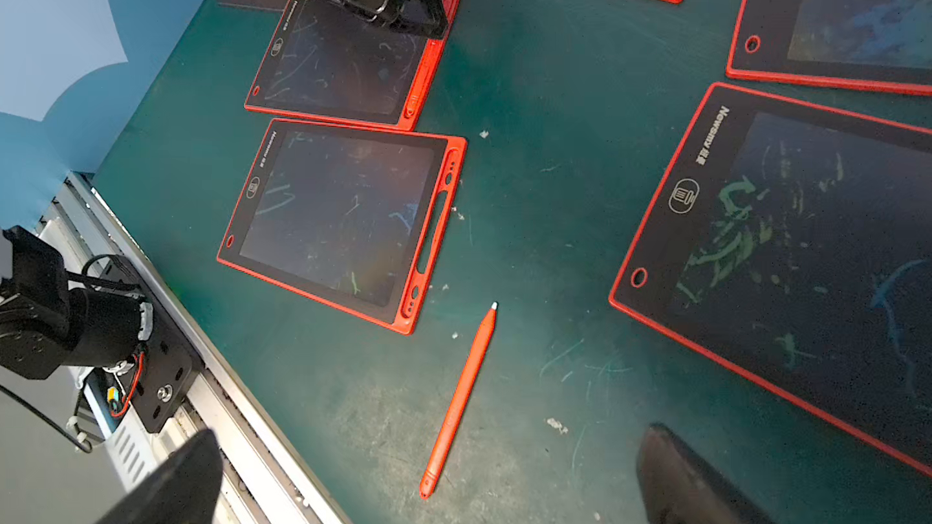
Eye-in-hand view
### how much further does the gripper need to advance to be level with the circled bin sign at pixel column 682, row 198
17.5 cm in the pointing direction.

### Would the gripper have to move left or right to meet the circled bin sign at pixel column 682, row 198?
I'm going with right.

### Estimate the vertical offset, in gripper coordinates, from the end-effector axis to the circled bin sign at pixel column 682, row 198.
It's 2.3 cm down.

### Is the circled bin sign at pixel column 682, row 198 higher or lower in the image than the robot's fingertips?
The circled bin sign at pixel column 682, row 198 is higher in the image.

